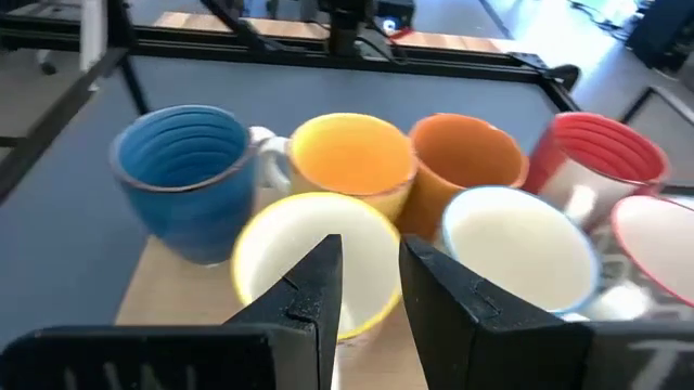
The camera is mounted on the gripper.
### Please work out how wide the blue mug at [184, 152] is. (in centimeters) No need to be exact. Digits only.
10

### Which is farther out, the white mug at [512, 237] or the blue mug at [184, 152]?
blue mug

### Measure how far the white handle at [579, 206] and the white mug at [512, 237] are from each other. (in centimeters) No need to be exact. Digits only.
7

